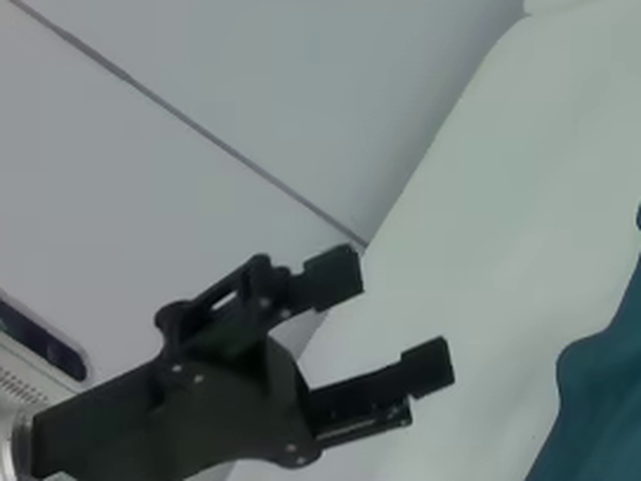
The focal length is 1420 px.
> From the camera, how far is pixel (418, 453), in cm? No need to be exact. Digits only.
66
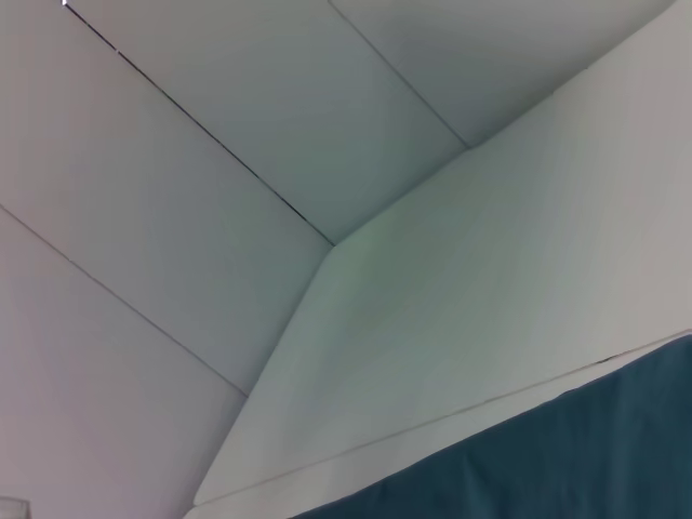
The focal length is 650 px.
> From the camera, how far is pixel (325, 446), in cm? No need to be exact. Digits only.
73
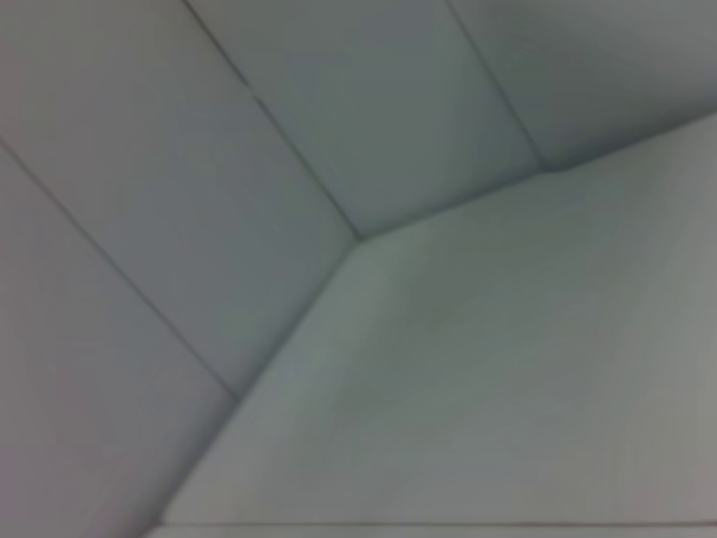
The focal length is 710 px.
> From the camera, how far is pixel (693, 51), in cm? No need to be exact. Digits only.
81
